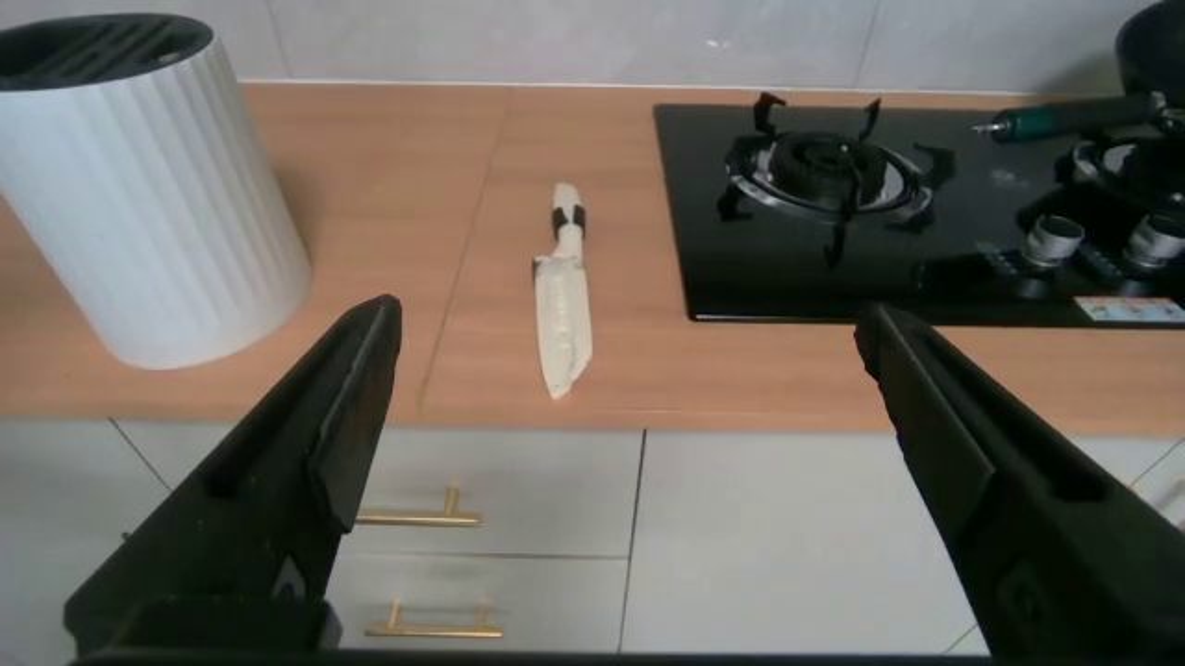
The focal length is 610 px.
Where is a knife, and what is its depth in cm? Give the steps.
Location: (563, 295)
Edge pixels: (533, 292), (587, 289)
Size in the image = sqrt((587 - 533)**2 + (292 - 289)**2) = 54 px
Physical size ~ 4.4 cm
Distance from the camera = focal length * physical size / size in the image = 610 * 4.4 / 54 = 49.7 cm
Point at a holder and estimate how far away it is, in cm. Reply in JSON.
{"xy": [160, 185], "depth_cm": 37.9}
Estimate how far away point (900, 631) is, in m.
0.779
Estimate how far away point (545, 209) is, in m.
0.597
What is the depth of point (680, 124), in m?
0.708
